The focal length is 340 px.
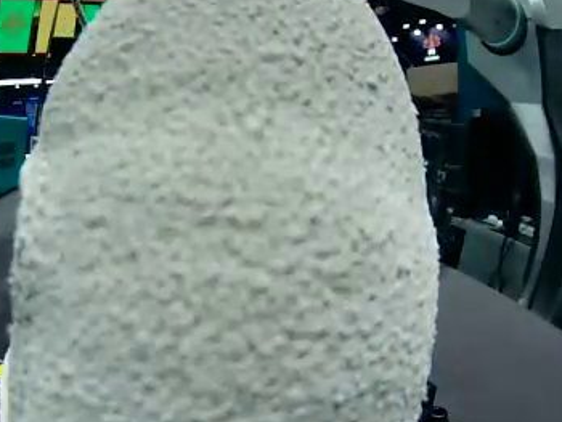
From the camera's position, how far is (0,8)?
120.72 inches

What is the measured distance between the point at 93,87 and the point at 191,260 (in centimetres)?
3.2

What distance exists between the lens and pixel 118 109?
47 millimetres

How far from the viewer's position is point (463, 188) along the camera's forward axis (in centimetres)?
156.8

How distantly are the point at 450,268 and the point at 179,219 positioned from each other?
0.430 m

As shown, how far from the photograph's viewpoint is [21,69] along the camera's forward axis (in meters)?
3.560

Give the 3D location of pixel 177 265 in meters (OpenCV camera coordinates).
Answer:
(-0.013, 0.007, 0.042)

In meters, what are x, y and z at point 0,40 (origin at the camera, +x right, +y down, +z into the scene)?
(-3.850, -2.686, 3.255)

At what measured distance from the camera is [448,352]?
0.193 m

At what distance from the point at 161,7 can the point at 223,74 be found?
1.8cm

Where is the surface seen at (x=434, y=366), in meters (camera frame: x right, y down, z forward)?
(0.098, 0.088, 0.176)

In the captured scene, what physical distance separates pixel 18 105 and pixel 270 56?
17.215 ft

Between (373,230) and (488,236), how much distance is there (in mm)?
1195

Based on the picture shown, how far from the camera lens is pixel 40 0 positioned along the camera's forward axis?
11.214 ft

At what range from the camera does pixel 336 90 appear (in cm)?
5.7

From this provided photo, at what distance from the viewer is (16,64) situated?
3506 millimetres

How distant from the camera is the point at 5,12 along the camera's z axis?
3135mm

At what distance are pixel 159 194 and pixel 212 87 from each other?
0.065 ft
